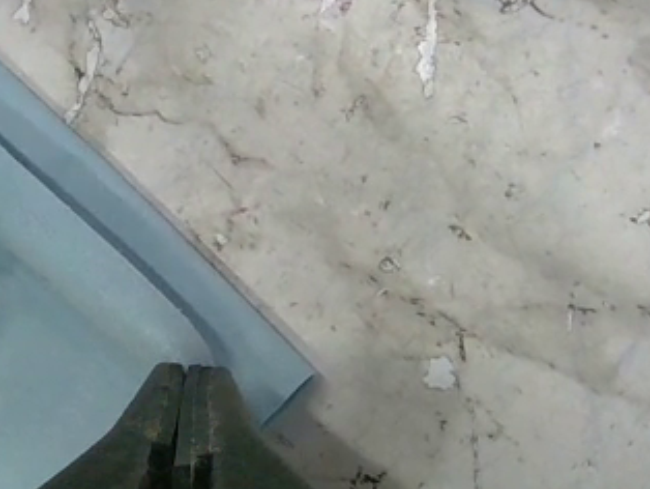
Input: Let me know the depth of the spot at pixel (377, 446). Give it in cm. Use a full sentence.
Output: Looking through the camera, the spot at pixel (377, 446) is about 16.0 cm away.
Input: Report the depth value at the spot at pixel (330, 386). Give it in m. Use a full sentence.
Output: Seen from the camera, the spot at pixel (330, 386) lies at a depth of 0.164 m.
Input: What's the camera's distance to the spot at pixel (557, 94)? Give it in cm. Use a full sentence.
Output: In camera coordinates, the spot at pixel (557, 94) has a depth of 15.5 cm.
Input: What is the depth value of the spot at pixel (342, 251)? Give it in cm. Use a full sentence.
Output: Looking through the camera, the spot at pixel (342, 251) is about 16.4 cm away.
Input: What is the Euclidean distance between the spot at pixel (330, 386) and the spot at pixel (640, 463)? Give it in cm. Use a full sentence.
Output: The segment joining the spot at pixel (330, 386) and the spot at pixel (640, 463) has a length of 5.7 cm.
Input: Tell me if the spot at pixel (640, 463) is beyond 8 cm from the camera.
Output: Yes.
